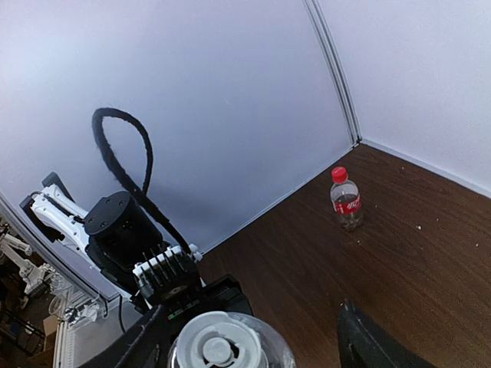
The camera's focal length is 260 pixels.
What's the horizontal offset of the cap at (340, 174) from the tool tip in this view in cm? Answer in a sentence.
Measured left/right from the fingertips, the cap at (340, 174) sits 17.4cm to the right.
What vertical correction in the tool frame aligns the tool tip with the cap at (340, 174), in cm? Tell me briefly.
Shift 9.4cm down.
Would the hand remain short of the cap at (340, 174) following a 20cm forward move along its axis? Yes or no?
yes
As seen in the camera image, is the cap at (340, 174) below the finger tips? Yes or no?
No.
